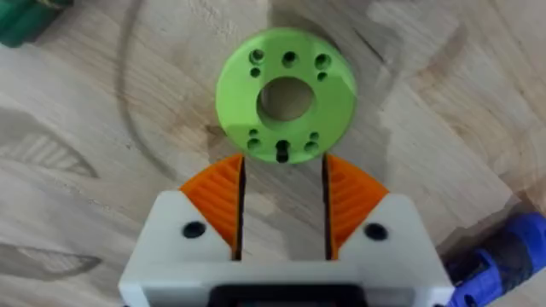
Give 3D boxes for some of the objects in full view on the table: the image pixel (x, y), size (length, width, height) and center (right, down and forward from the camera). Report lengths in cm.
- green round disc: [270, 55]; [8.3, 8.3, 2.2]; [0.8, -3.7, 20.2] cm

